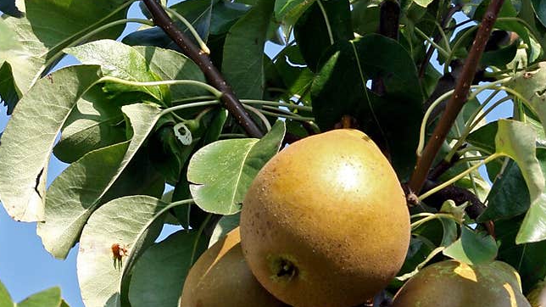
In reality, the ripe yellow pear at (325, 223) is 0.069 meters wide.
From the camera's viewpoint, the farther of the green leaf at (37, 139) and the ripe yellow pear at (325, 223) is the green leaf.
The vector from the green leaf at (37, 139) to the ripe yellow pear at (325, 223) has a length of 0.177 meters.
